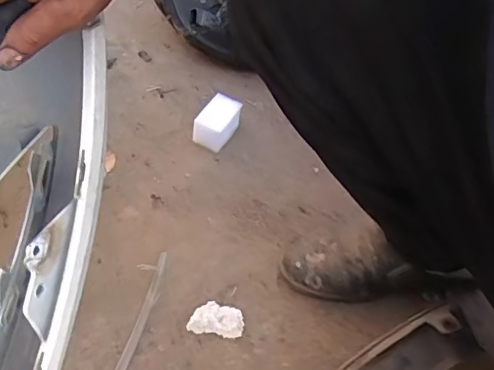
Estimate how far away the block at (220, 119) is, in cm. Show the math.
Edges: (232, 99), (201, 146)
Physical span: about 9.2 cm
Apparent span = sqrt((232 - 201)^2 + (146 - 99)^2) = 56 px
Focal length: about 500 px
Depth = focal length * physical span / apparent span = 500 * 9.2 / 56 = 82.1 cm
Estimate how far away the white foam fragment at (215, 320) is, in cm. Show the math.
Edges: (189, 318), (244, 326)
Physical span: about 6.8 cm
Apparent span = sqrt((244 - 189)^2 + (326 - 318)^2) = 56 px
Depth = focal length * physical span / apparent span = 500 * 6.8 / 56 = 60.7 cm
